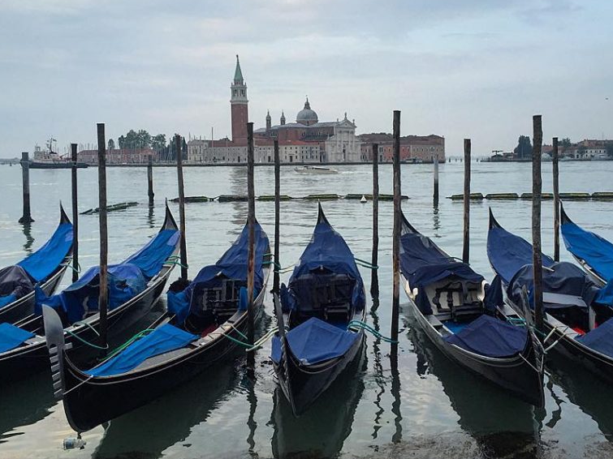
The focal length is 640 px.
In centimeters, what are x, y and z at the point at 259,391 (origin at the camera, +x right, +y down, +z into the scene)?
(-43, 148, 590)

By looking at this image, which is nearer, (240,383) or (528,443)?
(528,443)

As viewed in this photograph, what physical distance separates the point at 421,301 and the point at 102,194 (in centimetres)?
365

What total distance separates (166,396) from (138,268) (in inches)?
134

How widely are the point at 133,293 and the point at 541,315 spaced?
4759 mm

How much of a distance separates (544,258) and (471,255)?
170 inches

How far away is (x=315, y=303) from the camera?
23.4ft

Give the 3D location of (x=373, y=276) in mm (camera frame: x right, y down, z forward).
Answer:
(1041, 732, 9897)

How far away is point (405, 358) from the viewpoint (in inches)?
267

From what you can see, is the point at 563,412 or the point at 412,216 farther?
the point at 412,216

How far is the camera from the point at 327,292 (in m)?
7.25

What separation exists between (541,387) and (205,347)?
9.46 feet

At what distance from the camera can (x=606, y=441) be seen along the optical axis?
4.76m

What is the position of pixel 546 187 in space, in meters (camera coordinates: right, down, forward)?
(16.24, -2.82, 42.96)

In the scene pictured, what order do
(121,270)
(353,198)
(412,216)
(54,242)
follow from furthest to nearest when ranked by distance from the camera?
(353,198) → (412,216) → (54,242) → (121,270)

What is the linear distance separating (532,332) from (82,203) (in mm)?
32252

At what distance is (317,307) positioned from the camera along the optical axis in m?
7.12

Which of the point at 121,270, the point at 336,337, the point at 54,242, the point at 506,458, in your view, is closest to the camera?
the point at 506,458

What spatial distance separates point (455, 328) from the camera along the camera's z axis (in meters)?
6.80

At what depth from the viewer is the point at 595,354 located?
5.44 metres

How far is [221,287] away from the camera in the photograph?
7400 millimetres

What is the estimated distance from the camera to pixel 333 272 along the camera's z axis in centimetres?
761

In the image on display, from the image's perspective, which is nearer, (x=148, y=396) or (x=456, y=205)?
(x=148, y=396)
